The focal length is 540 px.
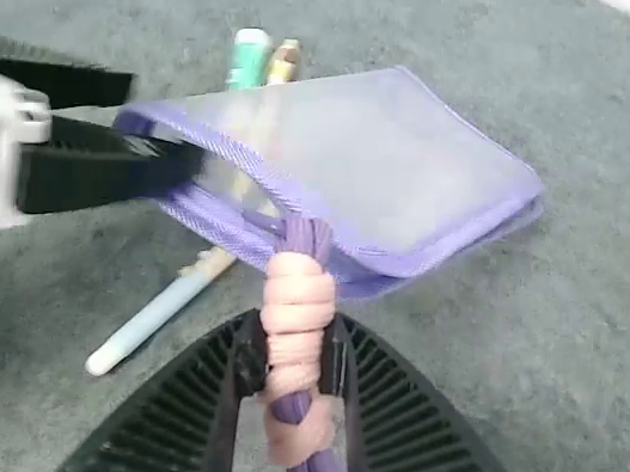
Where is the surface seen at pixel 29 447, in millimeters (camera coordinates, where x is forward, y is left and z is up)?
(242, 126, -93)

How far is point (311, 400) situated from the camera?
12.6 cm

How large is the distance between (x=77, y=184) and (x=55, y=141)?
1.4cm

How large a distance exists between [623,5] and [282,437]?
48.2cm

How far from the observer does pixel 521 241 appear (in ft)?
1.08

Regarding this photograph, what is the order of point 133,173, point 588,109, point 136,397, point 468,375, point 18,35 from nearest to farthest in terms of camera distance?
point 136,397 < point 133,173 < point 468,375 < point 18,35 < point 588,109

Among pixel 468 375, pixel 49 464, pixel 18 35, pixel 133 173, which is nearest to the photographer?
pixel 133 173

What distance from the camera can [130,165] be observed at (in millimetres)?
184

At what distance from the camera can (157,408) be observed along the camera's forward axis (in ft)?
0.31

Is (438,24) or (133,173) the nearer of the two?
(133,173)

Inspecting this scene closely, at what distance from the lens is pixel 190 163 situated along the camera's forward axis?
0.21 metres

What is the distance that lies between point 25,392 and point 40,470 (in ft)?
0.12

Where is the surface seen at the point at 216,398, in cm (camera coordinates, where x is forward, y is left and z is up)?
(9.9, 1.8, -3.0)

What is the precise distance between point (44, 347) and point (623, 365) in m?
0.30

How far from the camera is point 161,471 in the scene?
0.269ft

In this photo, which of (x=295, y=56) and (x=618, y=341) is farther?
(x=295, y=56)

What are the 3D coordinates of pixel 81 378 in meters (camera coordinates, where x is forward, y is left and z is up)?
(0.258, 0.109, -0.067)

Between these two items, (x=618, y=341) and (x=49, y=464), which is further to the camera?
(x=618, y=341)

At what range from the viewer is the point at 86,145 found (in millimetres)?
178

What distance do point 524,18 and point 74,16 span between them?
33.9 centimetres

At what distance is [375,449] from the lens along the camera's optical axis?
88mm

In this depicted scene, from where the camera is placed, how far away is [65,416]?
250 mm

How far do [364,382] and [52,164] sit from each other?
0.12 meters
